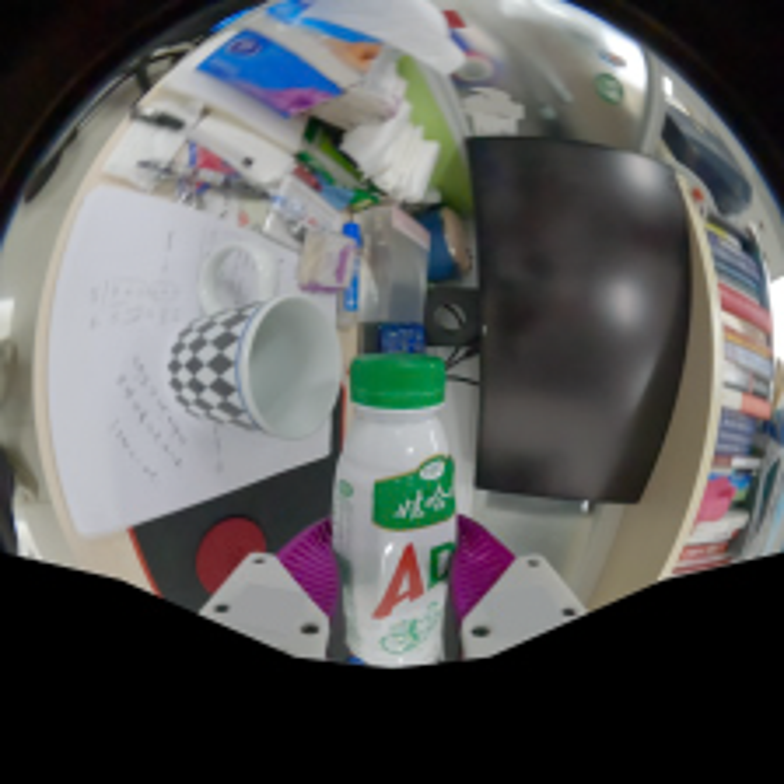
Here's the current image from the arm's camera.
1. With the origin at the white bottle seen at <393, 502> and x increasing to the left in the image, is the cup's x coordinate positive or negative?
Positive
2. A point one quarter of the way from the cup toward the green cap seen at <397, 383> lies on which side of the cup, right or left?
Right
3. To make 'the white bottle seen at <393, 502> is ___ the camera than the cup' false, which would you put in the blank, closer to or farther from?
Farther from
